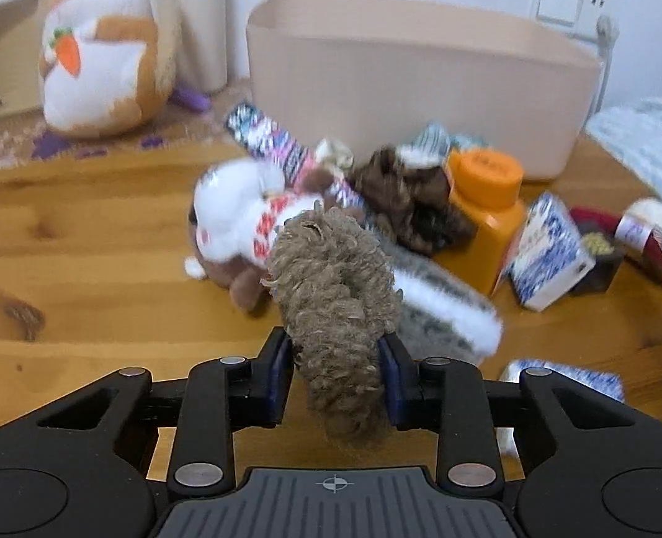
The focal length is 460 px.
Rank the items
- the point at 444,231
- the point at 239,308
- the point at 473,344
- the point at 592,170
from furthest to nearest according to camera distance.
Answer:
the point at 592,170, the point at 239,308, the point at 444,231, the point at 473,344

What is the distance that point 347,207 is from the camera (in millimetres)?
227

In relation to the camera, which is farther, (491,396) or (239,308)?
(239,308)

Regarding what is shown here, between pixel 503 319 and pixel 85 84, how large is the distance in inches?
15.10

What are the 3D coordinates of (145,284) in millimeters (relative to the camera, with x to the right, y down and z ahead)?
(-113, 11, 269)

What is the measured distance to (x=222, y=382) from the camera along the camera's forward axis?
0.094 meters

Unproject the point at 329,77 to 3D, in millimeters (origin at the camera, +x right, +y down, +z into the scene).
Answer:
(-1, -131, 301)

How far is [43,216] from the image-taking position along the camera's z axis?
31.5 centimetres

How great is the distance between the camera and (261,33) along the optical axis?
0.940ft

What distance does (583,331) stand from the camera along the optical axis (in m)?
0.252

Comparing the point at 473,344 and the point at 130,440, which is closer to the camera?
the point at 130,440

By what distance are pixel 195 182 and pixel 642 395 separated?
35.0 centimetres

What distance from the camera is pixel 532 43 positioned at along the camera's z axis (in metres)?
0.427

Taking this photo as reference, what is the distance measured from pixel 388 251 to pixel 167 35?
12.02 inches

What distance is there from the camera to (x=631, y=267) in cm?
29.8

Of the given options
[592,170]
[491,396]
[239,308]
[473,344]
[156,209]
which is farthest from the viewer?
[592,170]

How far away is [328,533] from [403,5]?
19.81 inches

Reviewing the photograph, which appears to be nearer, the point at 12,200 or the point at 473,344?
the point at 473,344

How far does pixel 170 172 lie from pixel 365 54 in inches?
7.46

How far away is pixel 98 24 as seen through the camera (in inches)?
13.09

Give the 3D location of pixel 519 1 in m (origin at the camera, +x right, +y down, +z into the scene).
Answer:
(0.264, -0.366, 0.528)

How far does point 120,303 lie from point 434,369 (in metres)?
0.210

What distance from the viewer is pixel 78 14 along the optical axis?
1.074 feet
